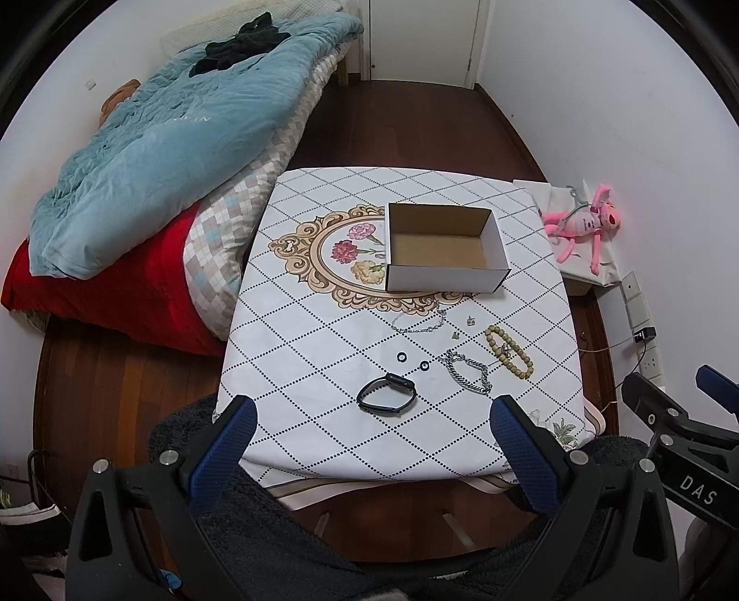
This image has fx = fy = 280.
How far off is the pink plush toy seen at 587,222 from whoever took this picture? 0.716 metres
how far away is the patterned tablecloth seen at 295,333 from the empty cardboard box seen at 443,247 0.276 metres
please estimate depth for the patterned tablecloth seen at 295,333 0.399 metres
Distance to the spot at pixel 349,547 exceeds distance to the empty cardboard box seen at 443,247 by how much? 0.129 metres
